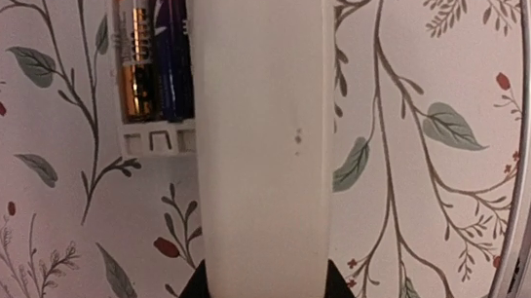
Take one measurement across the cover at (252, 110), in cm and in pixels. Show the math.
Physical span ≈ 2.6 cm
Edge pixels: (197, 110), (327, 110)
Apparent span = 327 - 197 = 130 px
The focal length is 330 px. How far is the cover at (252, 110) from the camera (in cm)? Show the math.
Distance = focal length · physical span / apparent span = 330 · 2.6 / 130 = 6.6 cm
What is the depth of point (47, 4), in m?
0.117
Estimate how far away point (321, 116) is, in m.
0.065
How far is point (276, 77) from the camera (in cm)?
6.4
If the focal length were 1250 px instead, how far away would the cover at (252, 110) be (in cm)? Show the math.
Distance = focal length · physical span / apparent span = 1250 · 2.6 / 130 = 25.0 cm
